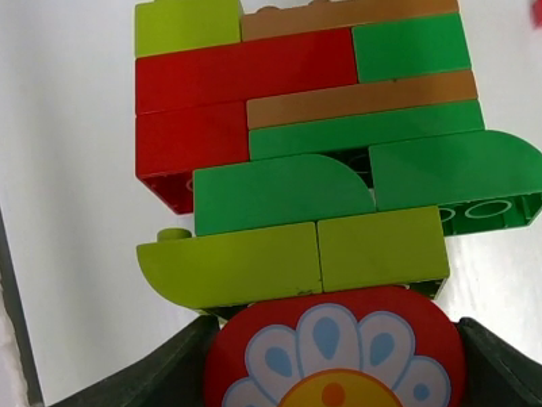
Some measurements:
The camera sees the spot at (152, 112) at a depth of 6.1 inches.
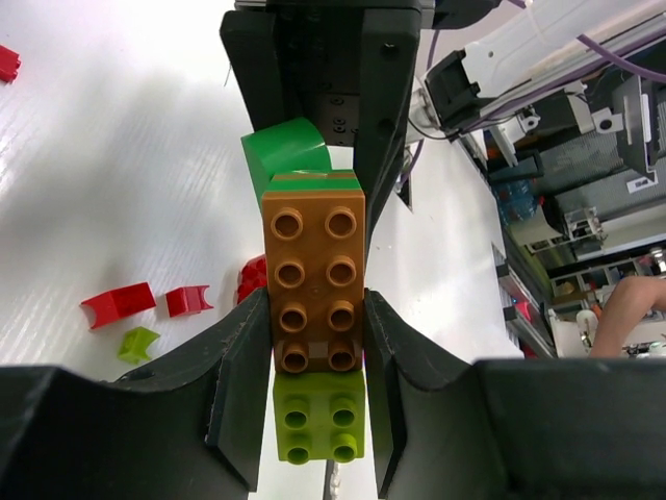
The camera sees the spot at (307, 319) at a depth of 5.3 inches.
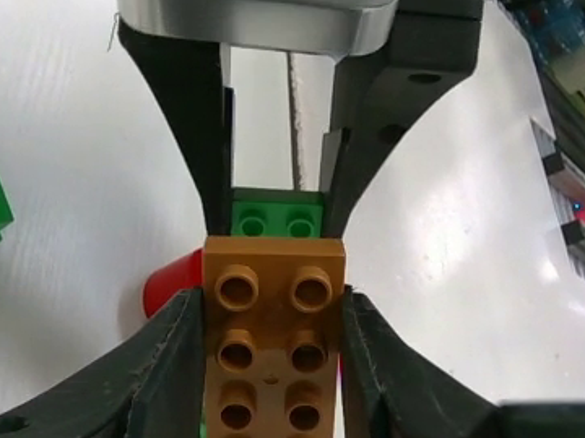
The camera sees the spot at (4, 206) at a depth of 8.8 inches.
